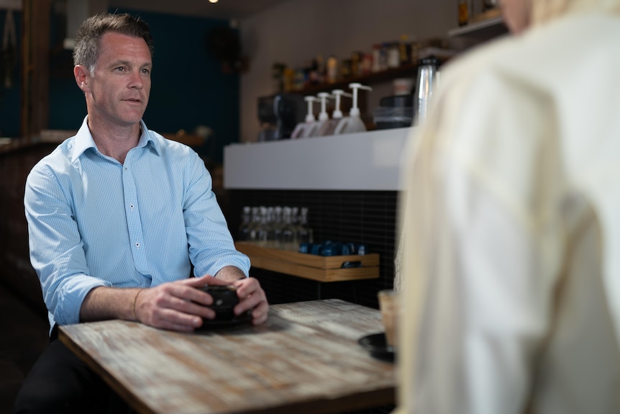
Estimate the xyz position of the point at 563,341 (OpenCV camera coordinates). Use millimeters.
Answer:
(257, 137, 675)

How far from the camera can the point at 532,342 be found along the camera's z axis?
648 mm

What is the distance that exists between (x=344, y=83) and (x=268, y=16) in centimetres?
199

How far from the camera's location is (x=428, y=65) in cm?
253

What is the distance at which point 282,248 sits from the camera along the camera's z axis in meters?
3.21

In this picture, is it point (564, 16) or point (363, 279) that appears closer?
point (564, 16)

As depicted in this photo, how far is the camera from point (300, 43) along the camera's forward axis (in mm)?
7246

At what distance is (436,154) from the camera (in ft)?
2.18

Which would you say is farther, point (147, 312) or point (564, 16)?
point (147, 312)

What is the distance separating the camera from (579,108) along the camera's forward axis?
2.15ft

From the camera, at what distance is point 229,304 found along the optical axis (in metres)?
1.31

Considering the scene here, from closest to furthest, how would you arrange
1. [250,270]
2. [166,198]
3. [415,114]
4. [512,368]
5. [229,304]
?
[512,368] < [229,304] < [166,198] < [415,114] < [250,270]

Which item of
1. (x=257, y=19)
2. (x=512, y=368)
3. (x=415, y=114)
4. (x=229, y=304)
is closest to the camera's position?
(x=512, y=368)

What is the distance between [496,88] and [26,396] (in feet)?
3.96

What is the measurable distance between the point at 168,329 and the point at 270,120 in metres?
2.57

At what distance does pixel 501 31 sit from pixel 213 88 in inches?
176

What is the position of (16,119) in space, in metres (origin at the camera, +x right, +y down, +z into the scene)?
(-3.41, -1.01, 7.71)

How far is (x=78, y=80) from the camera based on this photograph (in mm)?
2186

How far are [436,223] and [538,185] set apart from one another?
0.11 metres

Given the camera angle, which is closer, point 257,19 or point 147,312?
point 147,312

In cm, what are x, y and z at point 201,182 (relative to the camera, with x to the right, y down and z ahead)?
(-35, -8, 215)

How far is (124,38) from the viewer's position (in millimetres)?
2098

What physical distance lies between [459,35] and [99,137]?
11.1ft
